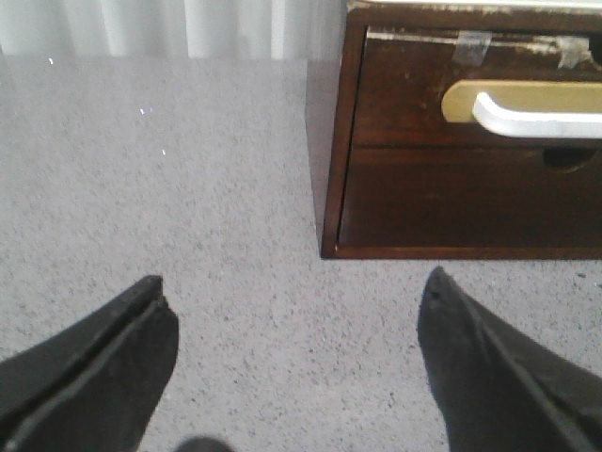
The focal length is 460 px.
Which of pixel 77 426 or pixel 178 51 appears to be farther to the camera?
pixel 178 51

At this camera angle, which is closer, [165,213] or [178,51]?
[165,213]

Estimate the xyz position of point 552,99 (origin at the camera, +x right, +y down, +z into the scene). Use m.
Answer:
(0.159, -0.067, 0.296)

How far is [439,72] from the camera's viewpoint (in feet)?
0.943

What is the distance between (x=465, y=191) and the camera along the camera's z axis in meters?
0.349

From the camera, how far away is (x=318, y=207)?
40.6 cm

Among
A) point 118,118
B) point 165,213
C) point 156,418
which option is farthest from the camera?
point 118,118

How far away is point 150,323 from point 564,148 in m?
0.326

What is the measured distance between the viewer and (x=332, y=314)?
1.142 ft

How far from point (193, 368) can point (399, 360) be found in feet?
0.461

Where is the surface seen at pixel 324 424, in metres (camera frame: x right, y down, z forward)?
(0.014, 0.134, 0.285)

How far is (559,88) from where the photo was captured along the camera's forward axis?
0.293 metres

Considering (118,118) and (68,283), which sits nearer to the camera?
(68,283)

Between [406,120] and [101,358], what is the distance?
0.265 m

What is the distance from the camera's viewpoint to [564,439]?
2.50 inches

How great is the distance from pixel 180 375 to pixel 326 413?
99mm

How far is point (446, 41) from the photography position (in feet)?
0.907

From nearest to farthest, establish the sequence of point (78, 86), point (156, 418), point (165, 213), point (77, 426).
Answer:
point (77, 426)
point (156, 418)
point (165, 213)
point (78, 86)

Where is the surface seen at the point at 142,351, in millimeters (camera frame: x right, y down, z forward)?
(-31, 28, 90)

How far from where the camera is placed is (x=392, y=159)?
0.328 m

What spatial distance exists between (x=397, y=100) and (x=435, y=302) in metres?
0.216

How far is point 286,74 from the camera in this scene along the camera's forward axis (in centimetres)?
68.0

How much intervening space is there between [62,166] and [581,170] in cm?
47.5
